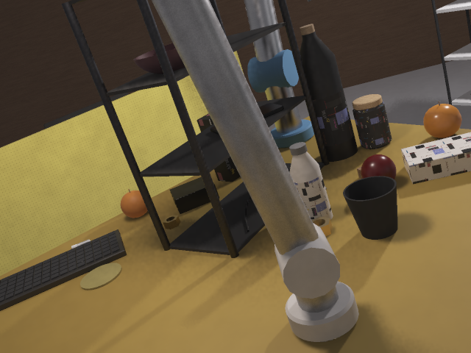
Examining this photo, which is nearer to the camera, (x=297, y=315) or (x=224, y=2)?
(x=297, y=315)

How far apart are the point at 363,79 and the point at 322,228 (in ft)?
12.746

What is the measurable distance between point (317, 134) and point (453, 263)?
0.511 metres

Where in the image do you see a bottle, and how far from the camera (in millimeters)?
(309, 182), 921 millimeters

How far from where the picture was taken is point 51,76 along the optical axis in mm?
5144

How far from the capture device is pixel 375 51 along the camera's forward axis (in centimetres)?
442.4

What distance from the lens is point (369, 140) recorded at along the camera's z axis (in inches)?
46.87

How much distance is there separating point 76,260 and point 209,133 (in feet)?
1.305

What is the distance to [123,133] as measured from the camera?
0.968 meters

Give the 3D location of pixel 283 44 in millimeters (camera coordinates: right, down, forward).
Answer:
(425, -1165, 4557)

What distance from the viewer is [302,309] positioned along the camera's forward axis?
0.685 m

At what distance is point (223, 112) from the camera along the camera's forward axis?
0.574 meters

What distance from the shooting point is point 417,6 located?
4213 mm

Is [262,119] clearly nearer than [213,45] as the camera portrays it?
No

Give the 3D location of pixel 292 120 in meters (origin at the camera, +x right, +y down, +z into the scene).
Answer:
(0.154, -0.150, 1.393)

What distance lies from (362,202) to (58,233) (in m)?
1.077

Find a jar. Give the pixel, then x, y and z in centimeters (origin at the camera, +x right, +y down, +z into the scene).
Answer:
(372,121), at (30.9, -12.4, 116.9)

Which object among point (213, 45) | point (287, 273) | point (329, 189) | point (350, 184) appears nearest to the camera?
point (213, 45)

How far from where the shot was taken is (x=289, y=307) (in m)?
0.698
